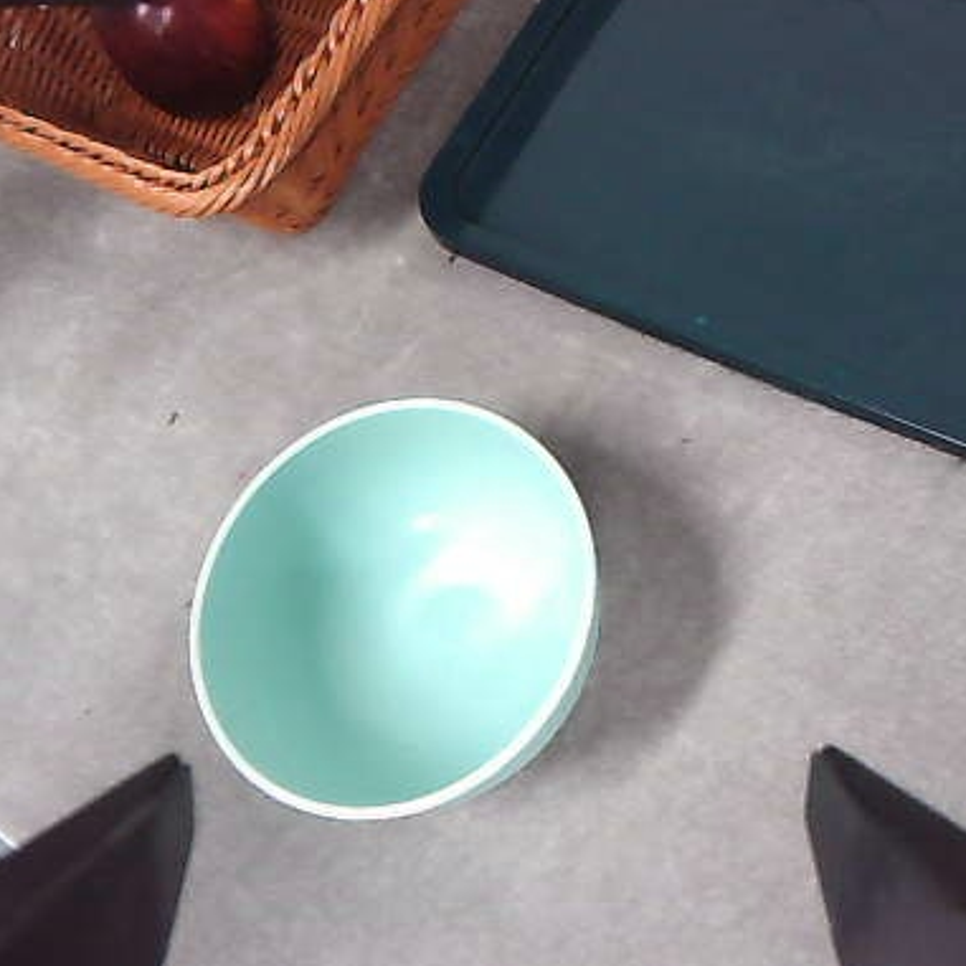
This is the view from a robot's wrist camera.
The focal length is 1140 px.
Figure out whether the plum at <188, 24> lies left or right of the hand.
Left.

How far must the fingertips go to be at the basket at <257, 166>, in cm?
Around 31 cm.

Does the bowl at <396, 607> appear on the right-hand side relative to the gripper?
Nope.

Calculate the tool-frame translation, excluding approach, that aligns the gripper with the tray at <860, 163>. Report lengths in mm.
Right: 117 mm and up: 44 mm.

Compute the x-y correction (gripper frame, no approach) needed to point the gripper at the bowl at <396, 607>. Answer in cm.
Left: 3 cm and down: 9 cm.

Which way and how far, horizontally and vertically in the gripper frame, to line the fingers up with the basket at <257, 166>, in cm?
Left: 8 cm and up: 4 cm.

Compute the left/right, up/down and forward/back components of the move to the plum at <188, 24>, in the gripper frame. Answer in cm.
Left: 12 cm, up: 9 cm and forward: 36 cm.

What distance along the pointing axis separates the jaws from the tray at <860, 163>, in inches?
Around 11 in.

